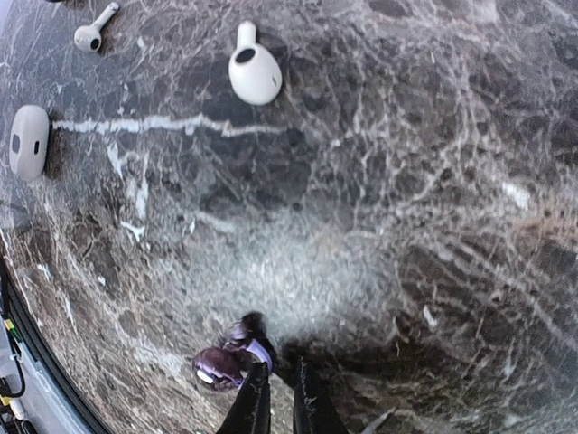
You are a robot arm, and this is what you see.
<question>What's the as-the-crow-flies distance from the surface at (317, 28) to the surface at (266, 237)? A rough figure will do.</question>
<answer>7cm</answer>
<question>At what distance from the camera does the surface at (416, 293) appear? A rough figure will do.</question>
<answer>The surface at (416, 293) sits about 8cm away.</answer>
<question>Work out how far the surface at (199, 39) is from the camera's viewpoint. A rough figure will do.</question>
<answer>The surface at (199, 39) sits about 10cm away.</answer>
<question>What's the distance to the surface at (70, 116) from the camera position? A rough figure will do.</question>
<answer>Depth: 15cm.</answer>
